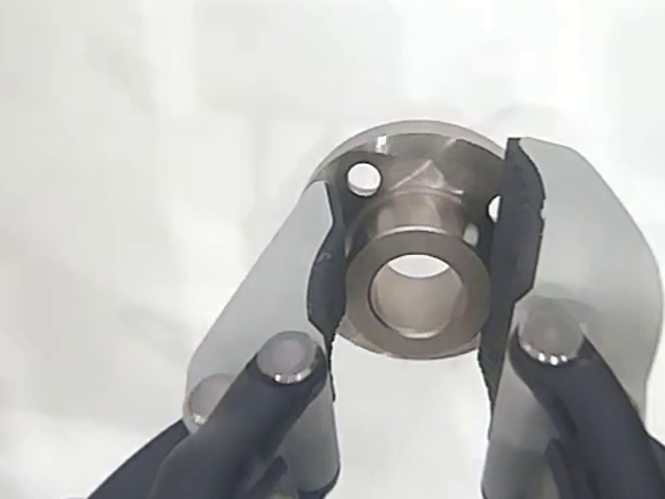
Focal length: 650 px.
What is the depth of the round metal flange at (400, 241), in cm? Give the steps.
True span ~ 4.8 cm
Edge pixels: (389, 355), (413, 123)
Apparent span = sqrt((413 - 389)**2 + (355 - 123)**2) = 233 px
Distance = focal length * true span / apparent span = 650 * 4.8 / 233 = 13.4 cm
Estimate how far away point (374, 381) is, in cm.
24.2
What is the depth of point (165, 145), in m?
0.237
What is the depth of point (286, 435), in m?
0.082
